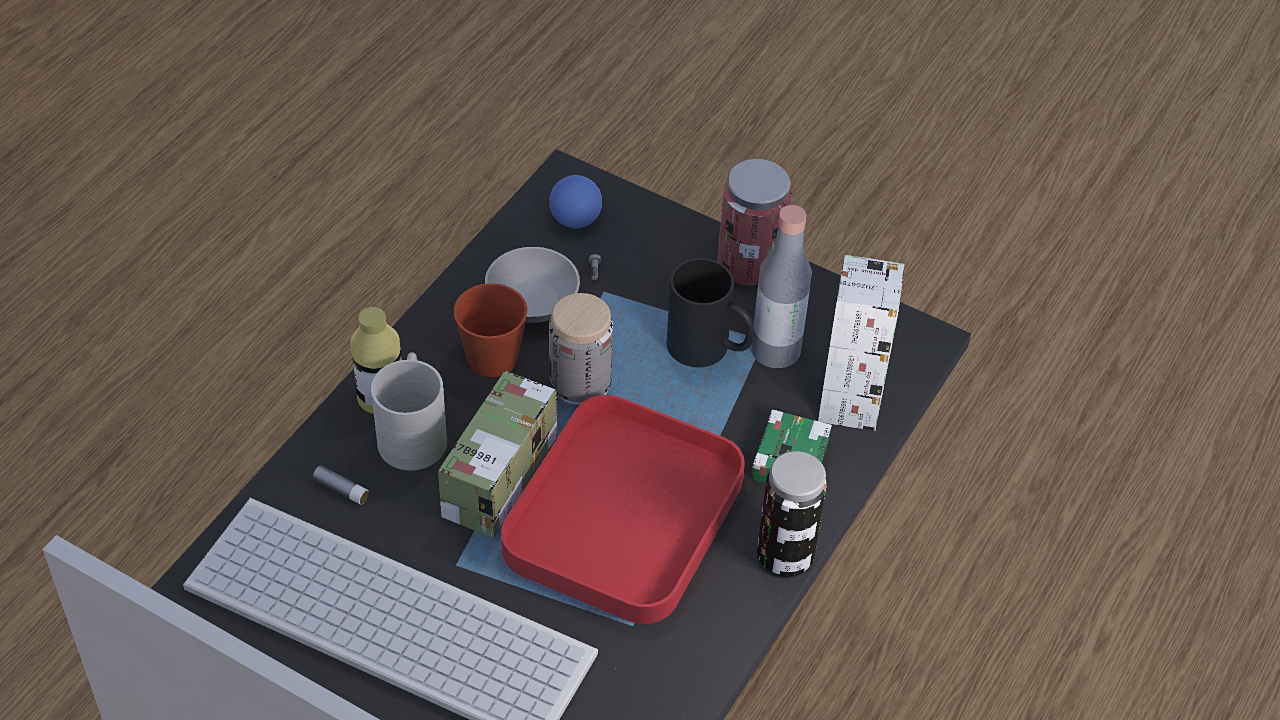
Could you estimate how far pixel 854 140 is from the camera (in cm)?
368.5

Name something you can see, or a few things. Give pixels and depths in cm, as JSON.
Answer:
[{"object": "box", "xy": [861, 341], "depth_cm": 219.1}, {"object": "jar", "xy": [580, 348], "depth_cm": 223.3}]

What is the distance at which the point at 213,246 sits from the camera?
3.462 m

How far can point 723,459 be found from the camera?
226.6cm

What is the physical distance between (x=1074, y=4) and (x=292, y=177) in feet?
5.232

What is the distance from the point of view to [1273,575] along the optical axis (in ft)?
10.089

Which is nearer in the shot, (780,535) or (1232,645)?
(780,535)

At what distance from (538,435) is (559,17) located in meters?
1.840

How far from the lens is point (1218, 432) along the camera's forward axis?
325.7 cm

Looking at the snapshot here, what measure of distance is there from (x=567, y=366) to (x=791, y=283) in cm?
27.3

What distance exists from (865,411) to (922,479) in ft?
3.041

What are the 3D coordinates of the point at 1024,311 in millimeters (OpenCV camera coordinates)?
(665, -84, 3419)

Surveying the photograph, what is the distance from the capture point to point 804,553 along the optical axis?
213.4 cm

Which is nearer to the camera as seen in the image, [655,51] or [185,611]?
[185,611]

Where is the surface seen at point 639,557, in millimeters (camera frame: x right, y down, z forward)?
(-1, 217, 2175)

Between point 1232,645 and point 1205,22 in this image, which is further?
point 1205,22

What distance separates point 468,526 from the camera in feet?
7.201

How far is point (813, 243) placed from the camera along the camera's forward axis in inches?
138.16
